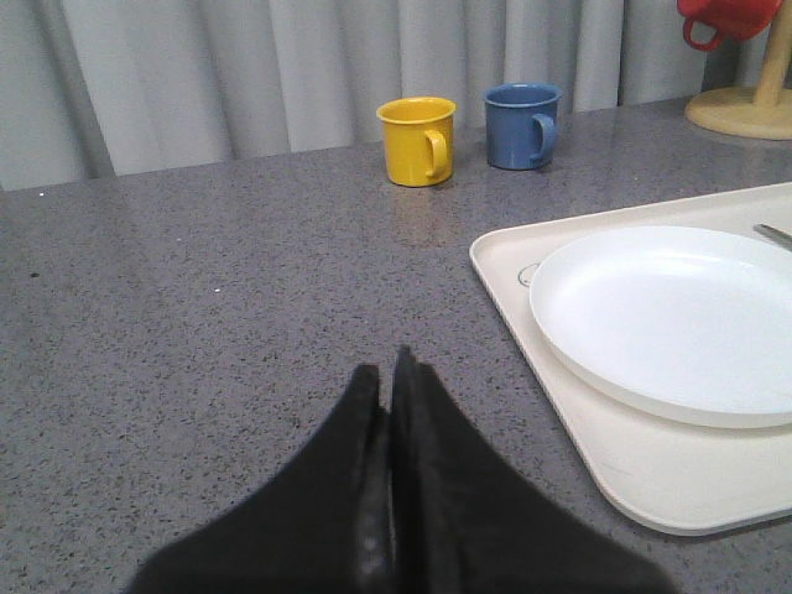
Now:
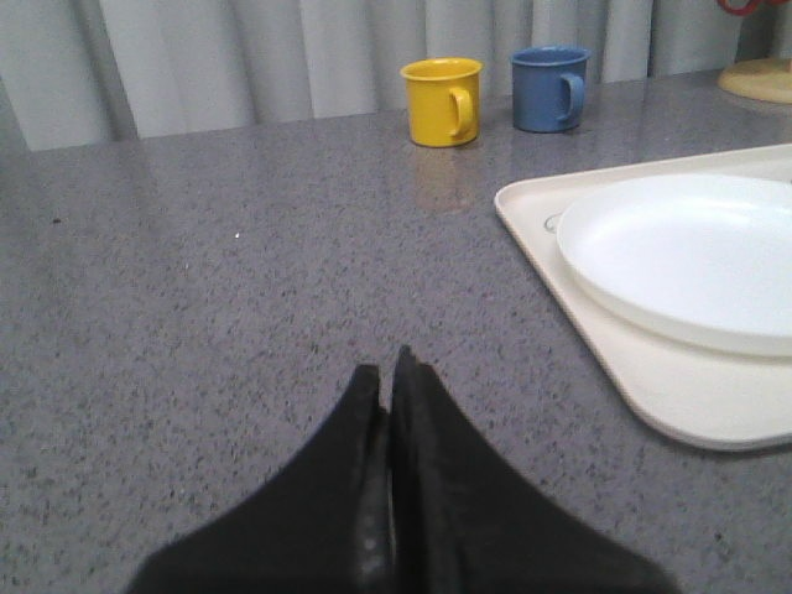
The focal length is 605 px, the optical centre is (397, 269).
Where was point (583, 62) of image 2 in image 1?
[554, 103]
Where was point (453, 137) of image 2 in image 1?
[429, 178]
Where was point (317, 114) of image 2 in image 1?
[294, 148]
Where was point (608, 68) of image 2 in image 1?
[579, 96]
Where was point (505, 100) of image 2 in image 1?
[479, 134]
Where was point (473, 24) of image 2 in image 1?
[446, 57]
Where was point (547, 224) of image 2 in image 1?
[520, 277]
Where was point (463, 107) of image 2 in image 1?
[438, 149]
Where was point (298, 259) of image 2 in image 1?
[279, 318]
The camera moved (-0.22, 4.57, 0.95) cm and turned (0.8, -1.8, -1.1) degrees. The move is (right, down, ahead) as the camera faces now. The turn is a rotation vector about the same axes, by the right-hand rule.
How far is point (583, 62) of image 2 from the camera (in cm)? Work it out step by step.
Same point in image 1: (554, 103)
Lens distortion: small
With the camera's turn undone = (554, 103) rotated by (-0.8, 1.8, 1.1) degrees = (577, 114)
Disparity in y = 114 - 62 = 52 px
Pixels from centre = 114 - 269 = -155 px
Depth = (focal length * move down - pixels from centre * move ahead) / disparity = (605 * 4.57 - (-155) * 0.95) / 52 = (2764.85 - (-147.25)) / 52 = 2912.1 / 52 = 56.0 cm
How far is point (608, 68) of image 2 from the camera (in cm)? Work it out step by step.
Same point in image 1: (579, 96)
Lens distortion: small
With the camera's turn undone = (579, 96) rotated by (-0.8, 1.8, 1.1) degrees = (602, 107)
Disparity in y = 107 - 68 = 39 px
Pixels from centre = 107 - 269 = -162 px
Depth = (focal length * move down - pixels from centre * move ahead) / disparity = (605 * 4.57 - (-162) * 0.95) / 39 = (2764.85 - (-153.9)) / 39 = 2918.75 / 39 = 74.8 cm
